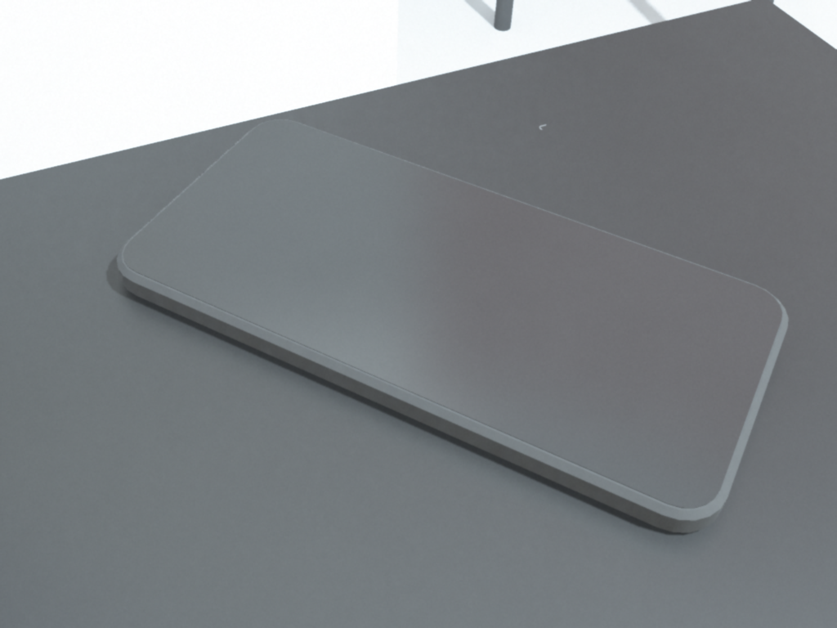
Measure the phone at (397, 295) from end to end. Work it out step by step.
Physical size ≈ 16.0 cm
Edge pixels: (160, 211), (753, 422)
Size in pixels = √((753 − 160)² + (422 − 211)²) = 629 px
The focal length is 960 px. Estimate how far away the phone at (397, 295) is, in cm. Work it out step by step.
Depth = focal length × physical size / size in pixels = 960 × 16.0 / 629 = 24.4 cm
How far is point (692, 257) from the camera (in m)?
0.265
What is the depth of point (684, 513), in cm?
20.0
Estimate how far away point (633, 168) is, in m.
0.291
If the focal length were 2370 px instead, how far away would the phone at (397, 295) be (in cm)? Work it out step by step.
Depth = focal length × physical size / size in pixels = 2370 × 16.0 / 629 = 60.3 cm
